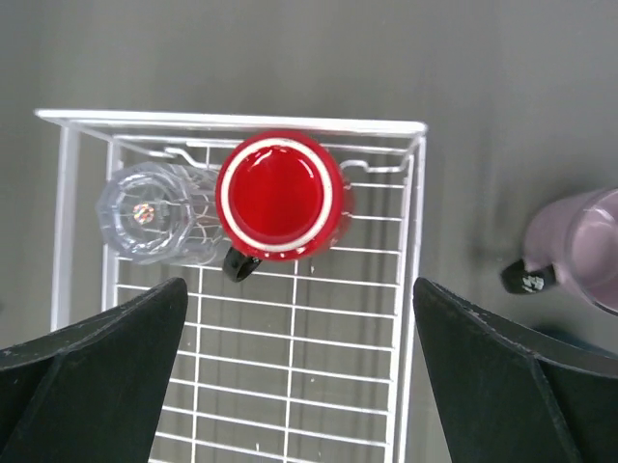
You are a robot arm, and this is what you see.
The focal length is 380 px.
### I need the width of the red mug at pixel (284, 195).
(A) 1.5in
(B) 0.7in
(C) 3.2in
(C)

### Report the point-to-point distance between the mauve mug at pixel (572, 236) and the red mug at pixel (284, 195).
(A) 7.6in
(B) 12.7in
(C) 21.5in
(A)

